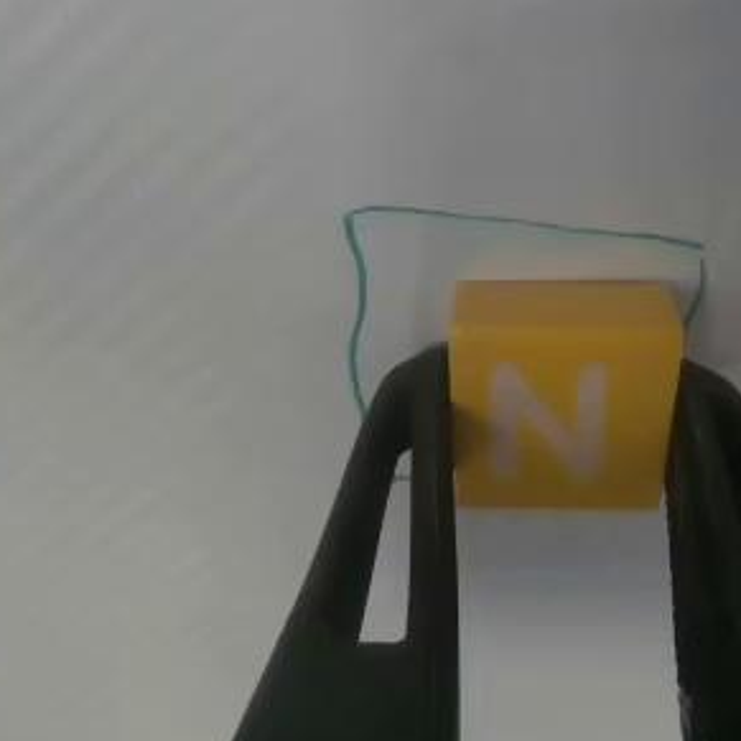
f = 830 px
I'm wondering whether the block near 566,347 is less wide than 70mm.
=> yes
